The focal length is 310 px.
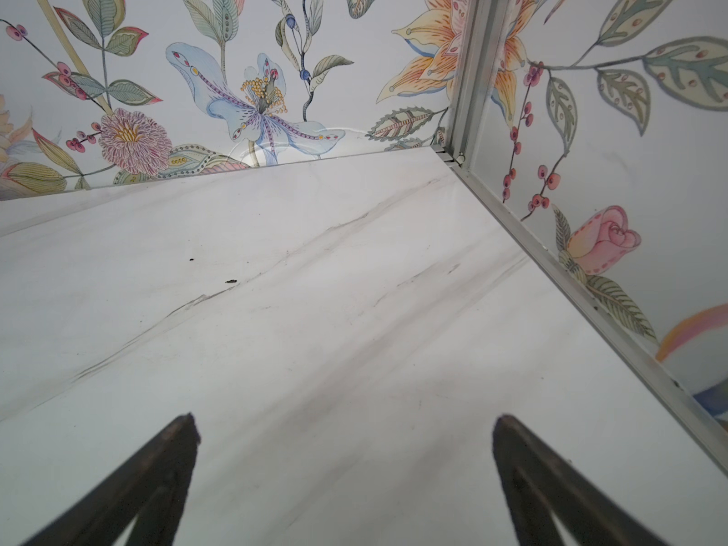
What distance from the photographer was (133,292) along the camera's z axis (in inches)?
9.76

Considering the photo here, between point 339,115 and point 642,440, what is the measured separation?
438 millimetres

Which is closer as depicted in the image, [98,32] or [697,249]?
[697,249]

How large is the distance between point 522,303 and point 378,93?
0.335 m

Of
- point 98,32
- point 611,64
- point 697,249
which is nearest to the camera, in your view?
point 697,249

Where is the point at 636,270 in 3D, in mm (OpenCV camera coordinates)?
(225, -3, 273)

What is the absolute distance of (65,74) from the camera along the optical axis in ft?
1.082

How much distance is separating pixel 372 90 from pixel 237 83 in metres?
0.185

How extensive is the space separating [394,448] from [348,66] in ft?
1.376

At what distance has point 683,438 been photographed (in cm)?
18.4

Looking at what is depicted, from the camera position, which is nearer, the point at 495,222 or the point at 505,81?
the point at 495,222

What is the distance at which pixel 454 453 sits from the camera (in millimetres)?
175

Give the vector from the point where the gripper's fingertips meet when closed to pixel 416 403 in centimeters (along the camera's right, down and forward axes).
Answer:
(4.0, 2.8, 9.7)

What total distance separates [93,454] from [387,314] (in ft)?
0.649

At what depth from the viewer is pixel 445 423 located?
185mm

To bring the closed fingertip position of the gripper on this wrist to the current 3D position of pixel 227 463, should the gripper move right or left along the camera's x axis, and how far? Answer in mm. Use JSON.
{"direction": "left", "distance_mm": 67}

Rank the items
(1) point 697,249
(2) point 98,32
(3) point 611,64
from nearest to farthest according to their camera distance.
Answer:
(1) point 697,249 → (3) point 611,64 → (2) point 98,32

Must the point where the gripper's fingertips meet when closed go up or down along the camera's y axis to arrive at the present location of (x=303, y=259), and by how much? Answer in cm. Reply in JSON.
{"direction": "up", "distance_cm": 5.9}

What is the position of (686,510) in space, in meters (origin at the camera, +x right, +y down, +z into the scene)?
(0.152, 0.105, 0.163)

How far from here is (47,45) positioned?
310 mm

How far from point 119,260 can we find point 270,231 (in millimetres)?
143

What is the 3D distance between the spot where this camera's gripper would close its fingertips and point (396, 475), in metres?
0.092

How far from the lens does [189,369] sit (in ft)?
0.668

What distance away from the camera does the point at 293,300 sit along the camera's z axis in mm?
246

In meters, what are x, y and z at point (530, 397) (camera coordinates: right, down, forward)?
(0.100, 0.070, 0.197)

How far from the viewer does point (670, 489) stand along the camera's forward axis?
0.552 ft
